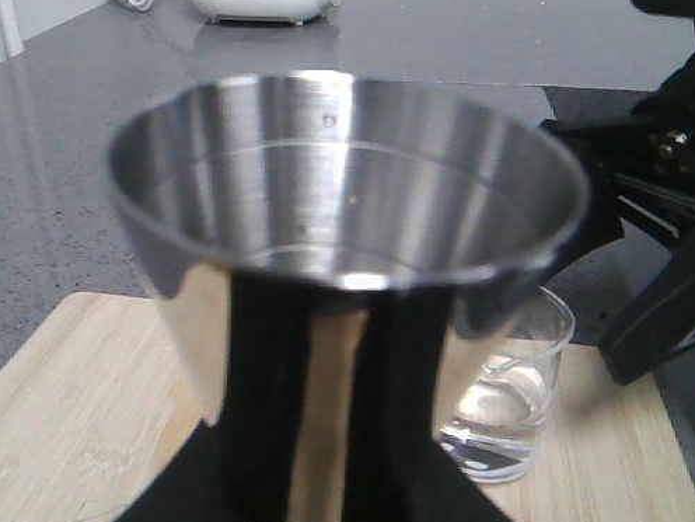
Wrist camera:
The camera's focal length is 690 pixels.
**Question:** Which object lies further away from the lens, point (13,473) or point (201,93)?
**Answer:** point (13,473)

**Question:** What is the depth value of point (84,240)? I need it in mm. Number only.
**Answer:** 435

**Question:** How far is point (405,3) from me, looking through this camera? I need it in mm. Number only.
**Answer:** 1121

**Question:** Camera distance of point (201,350)? I need it in mm. Number only.
**Answer:** 67

**Question:** Depth of point (310,260) from the viewer? I need it in mm. Number only.
**Answer:** 116

**Question:** how far away is point (257,94) from the camera in this shot
I need it in mm. Number only.
**Answer:** 104

